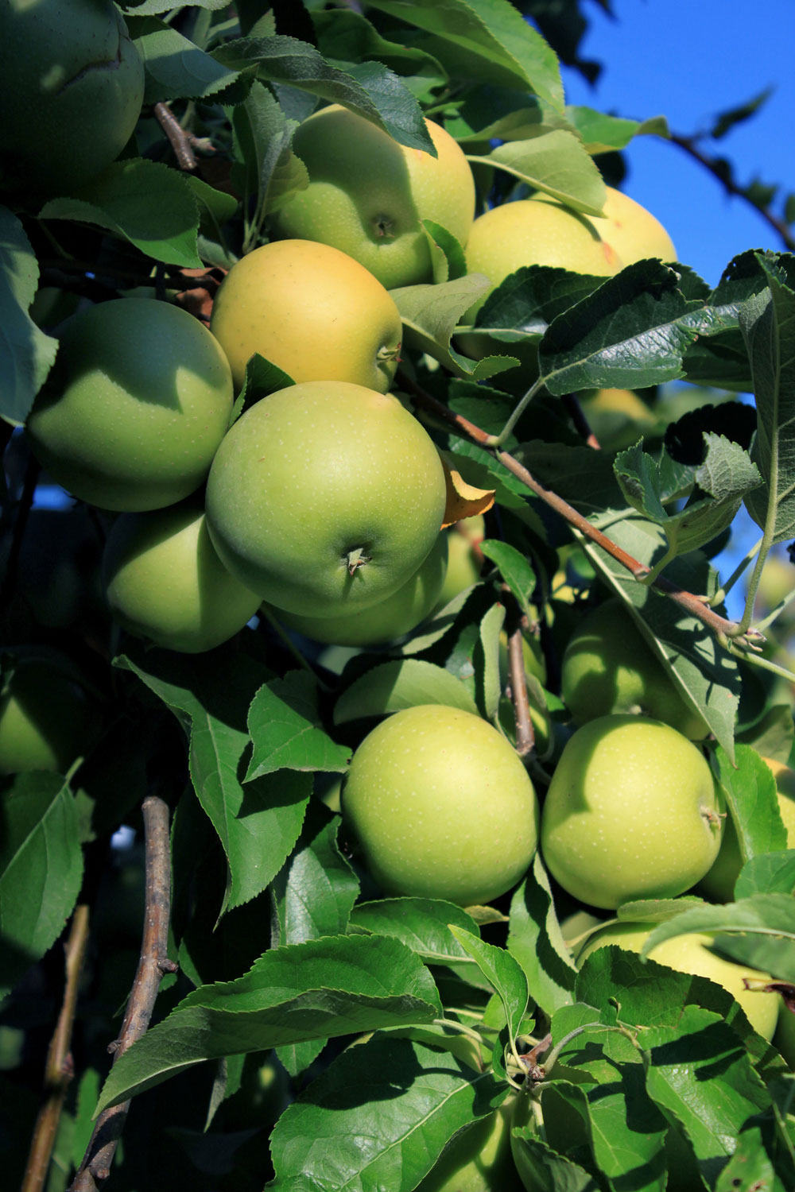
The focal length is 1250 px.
Q1. How far away does the green leaf at (283,1008) sit from the point where this was shot? (Unit: centimeters) Answer in JSON.
A1. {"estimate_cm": 35}

Q2. Estimate how far from the lens the thin twig at (579,520) is. (Unit: centimeters) Answer in JSON.
A2. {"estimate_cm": 45}

Q3. Looking at this picture, how long is the thin twig at (579,520)? (Unit: centimeters) Answer in JSON.
A3. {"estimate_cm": 16}

Q4. In the real world, how wide is the green apple at (324,498)? (Unit: centimeters) Answer in JSON.
A4. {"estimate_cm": 7}

Q5. Actual length of the green leaf at (283,1008), please. (Unit: centimeters) Answer in JSON.
A5. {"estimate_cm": 9}

